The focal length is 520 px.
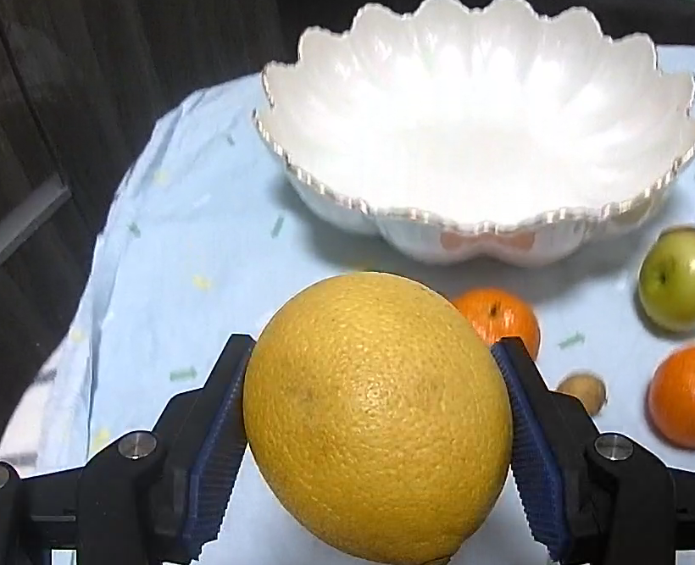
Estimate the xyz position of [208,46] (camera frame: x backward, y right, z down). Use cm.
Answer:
(-65.0, -19.8, -32.2)

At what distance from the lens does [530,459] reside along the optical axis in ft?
0.273

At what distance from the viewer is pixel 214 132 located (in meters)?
0.400

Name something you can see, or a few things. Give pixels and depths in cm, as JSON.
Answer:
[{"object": "white bowl", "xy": [635, 80], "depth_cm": 31.2}, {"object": "yellow grapefruit", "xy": [375, 421], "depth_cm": 8.1}]

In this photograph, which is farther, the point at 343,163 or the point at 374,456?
the point at 343,163

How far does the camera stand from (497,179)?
32.3 centimetres

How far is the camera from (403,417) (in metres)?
0.081

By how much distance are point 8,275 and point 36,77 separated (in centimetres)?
21.0

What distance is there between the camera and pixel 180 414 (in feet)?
0.294

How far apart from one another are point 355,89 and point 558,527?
355 millimetres

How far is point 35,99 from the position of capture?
0.443 meters

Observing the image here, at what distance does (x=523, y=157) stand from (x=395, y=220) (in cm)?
16.8

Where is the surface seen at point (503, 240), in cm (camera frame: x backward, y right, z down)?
(-21.9, 6.8, -1.7)

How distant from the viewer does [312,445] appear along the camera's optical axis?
0.083m

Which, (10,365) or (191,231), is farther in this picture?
(10,365)

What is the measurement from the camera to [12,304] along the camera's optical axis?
48.7 cm

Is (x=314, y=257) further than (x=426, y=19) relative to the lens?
No

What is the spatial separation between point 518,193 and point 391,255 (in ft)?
0.301
